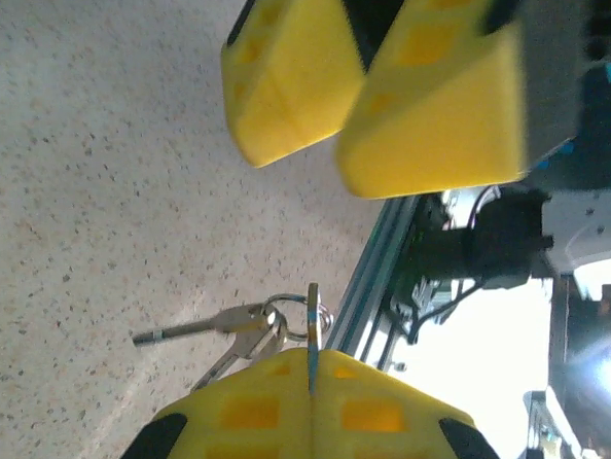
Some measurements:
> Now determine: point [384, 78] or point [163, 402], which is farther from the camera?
Point [163, 402]
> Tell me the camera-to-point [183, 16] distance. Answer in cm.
28.2 cm
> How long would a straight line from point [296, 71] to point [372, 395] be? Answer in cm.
8.8 cm
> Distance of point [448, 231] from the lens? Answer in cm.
45.1 cm
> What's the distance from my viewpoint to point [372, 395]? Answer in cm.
7.0 cm
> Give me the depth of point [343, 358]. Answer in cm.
8.4 cm
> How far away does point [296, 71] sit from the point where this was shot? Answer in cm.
11.5 cm
